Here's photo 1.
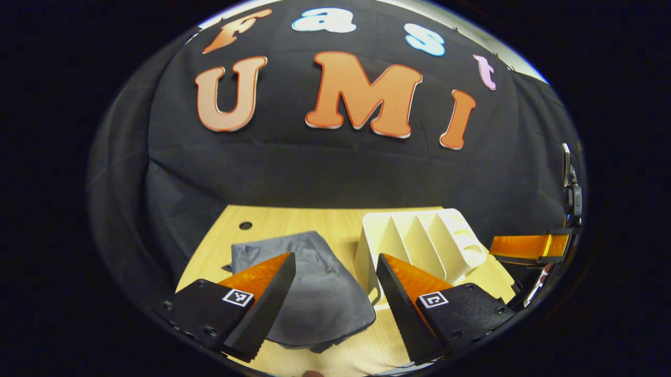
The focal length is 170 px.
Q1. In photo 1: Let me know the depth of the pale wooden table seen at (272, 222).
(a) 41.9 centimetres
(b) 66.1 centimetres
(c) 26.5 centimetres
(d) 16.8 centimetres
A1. b

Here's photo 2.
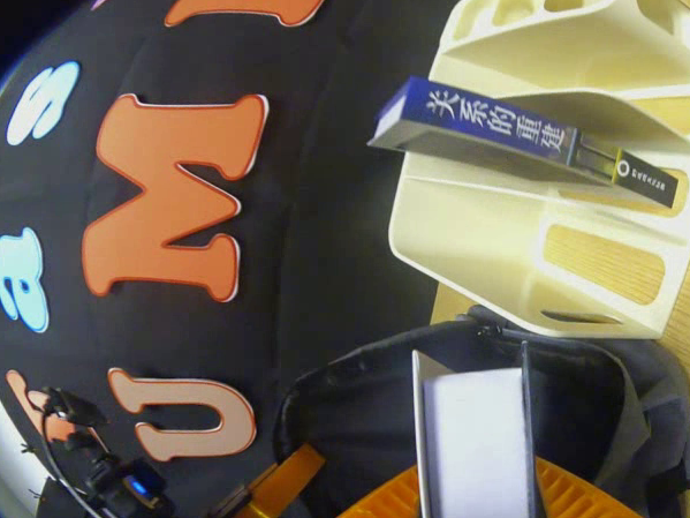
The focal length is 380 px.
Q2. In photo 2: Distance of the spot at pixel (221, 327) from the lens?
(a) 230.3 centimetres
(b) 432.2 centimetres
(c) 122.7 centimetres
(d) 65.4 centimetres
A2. d

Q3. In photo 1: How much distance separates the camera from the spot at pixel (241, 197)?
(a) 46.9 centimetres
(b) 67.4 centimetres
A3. b

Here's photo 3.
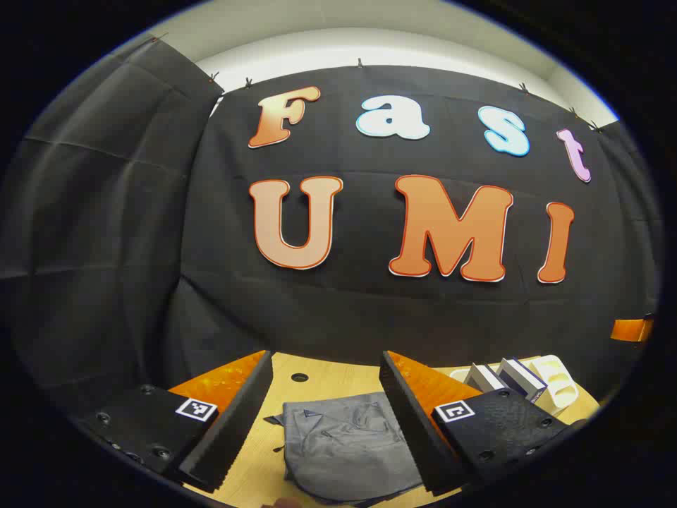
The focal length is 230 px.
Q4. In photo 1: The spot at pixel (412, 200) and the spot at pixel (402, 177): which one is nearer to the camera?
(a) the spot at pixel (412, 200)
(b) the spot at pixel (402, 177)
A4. b

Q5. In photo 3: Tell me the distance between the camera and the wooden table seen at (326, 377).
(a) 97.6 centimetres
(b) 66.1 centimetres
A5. b

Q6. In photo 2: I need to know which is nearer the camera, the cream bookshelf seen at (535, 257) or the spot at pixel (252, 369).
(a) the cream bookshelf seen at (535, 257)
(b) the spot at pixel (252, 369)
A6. a

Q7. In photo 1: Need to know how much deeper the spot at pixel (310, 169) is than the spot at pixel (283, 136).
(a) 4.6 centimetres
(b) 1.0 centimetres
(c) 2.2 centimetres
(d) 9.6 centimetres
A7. d

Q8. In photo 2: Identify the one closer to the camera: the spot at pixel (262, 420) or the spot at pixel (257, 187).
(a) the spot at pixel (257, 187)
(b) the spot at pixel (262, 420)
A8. a

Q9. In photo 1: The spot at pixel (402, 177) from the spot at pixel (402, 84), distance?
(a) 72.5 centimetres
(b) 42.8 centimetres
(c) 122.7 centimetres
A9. b

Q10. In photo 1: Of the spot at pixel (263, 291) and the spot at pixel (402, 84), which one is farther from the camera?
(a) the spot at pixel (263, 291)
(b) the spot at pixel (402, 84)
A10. b

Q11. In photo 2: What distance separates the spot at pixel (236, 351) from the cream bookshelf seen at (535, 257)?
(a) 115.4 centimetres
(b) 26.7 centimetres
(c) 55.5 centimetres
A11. c

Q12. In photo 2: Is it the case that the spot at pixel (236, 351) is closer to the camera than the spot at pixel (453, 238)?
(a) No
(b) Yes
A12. a

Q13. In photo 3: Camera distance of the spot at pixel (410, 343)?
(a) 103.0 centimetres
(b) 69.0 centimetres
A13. b

